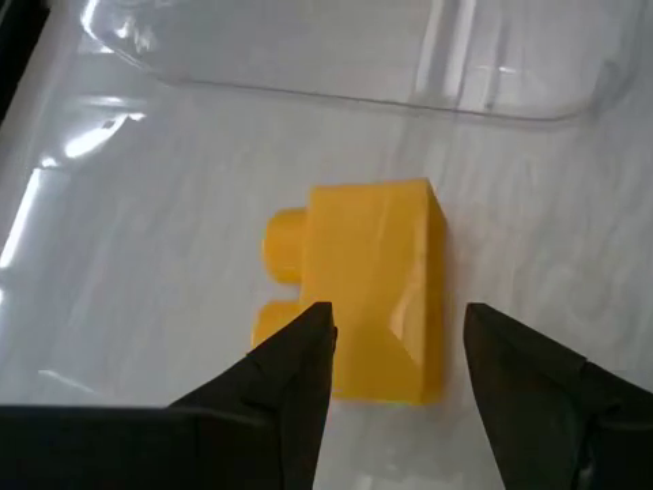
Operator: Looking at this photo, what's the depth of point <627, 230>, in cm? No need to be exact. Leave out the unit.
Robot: 13
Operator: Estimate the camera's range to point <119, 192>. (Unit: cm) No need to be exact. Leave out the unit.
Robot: 22
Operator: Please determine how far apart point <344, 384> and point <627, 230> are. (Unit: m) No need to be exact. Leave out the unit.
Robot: 0.10
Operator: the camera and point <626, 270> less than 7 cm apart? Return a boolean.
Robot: false
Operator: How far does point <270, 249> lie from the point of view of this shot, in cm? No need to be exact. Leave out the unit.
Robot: 15
